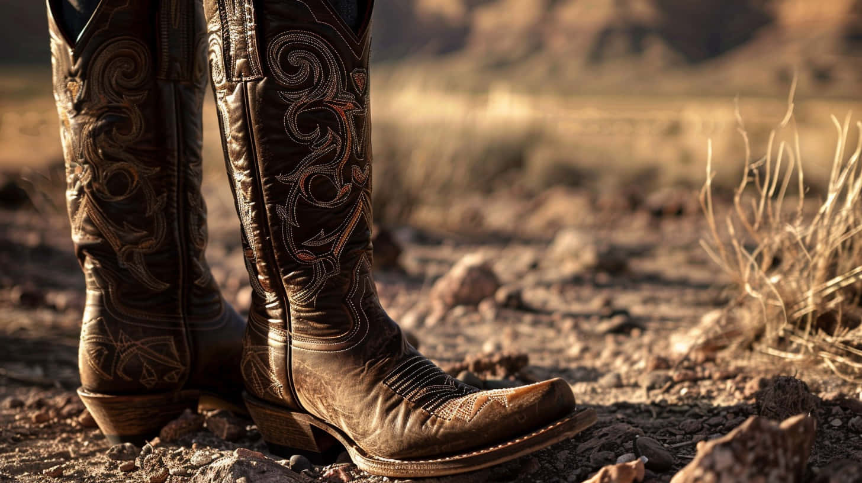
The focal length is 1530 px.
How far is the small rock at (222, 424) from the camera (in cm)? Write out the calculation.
Edge pixels: (206, 414), (242, 437)
Actual size ≈ 3.7 cm
Apparent size = √((242 - 206)² + (437 - 414)²) = 43 px
Depth = focal length · actual size / apparent size = 1530 · 3.7 / 43 = 131.7 cm
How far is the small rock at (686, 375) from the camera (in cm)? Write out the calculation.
Edge pixels: (672, 379), (699, 376)
Actual size ≈ 2.5 cm
Apparent size = √((699 - 672)² + (379 - 376)²) = 27 px
Depth = focal length · actual size / apparent size = 1530 · 2.5 / 27 = 141.7 cm
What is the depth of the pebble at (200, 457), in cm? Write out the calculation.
Edge pixels: (189, 459), (214, 456)
Actual size ≈ 2.1 cm
Apparent size = √((214 - 189)² + (459 - 456)²) = 25 px
Depth = focal length · actual size / apparent size = 1530 · 2.1 / 25 = 128.5 cm
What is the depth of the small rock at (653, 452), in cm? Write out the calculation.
Edge pixels: (635, 438), (670, 469)
Actual size ≈ 3.7 cm
Apparent size = √((670 - 635)² + (469 - 438)²) = 47 px
Depth = focal length · actual size / apparent size = 1530 · 3.7 / 47 = 120.4 cm
